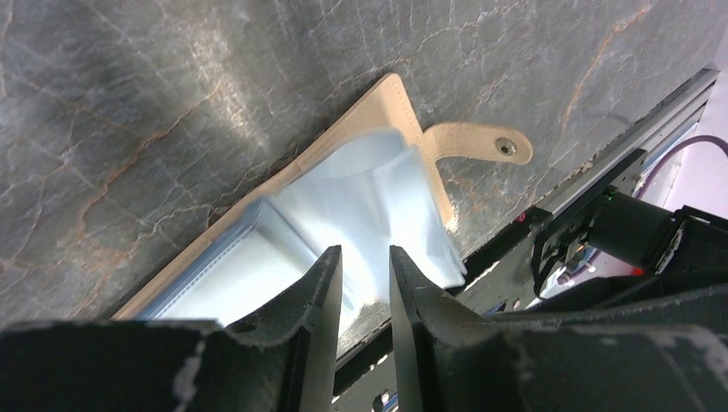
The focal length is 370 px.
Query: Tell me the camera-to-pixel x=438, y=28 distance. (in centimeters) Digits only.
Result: 16.6
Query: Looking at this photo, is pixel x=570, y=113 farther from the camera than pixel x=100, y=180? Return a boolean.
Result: true
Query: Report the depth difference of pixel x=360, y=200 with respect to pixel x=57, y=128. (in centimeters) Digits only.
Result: 5.9
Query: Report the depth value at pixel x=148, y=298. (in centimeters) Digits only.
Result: 13.2
